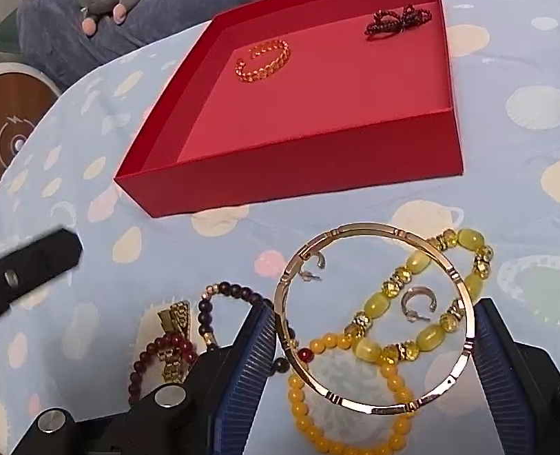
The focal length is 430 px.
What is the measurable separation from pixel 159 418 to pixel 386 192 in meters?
0.199

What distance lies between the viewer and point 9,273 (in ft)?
0.445

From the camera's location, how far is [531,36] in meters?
0.273

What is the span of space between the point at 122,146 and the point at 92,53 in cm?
89.9

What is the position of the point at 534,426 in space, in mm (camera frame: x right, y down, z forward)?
(46, 39, 64)

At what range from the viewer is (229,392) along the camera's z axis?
8.6cm

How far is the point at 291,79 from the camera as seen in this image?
36.8 centimetres

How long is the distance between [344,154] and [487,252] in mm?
95

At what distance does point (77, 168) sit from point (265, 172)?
1.039ft

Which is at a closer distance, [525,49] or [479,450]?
[479,450]

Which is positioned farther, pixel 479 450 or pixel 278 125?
pixel 278 125

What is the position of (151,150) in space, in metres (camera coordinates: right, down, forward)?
(-0.108, -0.061, 0.340)

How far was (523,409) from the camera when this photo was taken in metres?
0.069

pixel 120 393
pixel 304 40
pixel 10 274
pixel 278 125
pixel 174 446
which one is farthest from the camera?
pixel 304 40

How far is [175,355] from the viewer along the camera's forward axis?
245mm

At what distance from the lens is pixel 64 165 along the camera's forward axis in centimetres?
49.5

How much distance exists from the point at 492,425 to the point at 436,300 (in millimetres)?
67

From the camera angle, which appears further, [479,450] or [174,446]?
[479,450]

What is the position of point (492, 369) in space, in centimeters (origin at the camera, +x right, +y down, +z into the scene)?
(5.0, 3.6, 9.1)

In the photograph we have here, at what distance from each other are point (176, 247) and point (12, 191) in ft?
1.396

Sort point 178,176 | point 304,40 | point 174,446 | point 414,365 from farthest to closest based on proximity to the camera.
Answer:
1. point 304,40
2. point 178,176
3. point 414,365
4. point 174,446

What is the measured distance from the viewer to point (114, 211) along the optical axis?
14.50 inches

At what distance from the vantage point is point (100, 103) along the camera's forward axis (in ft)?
1.830
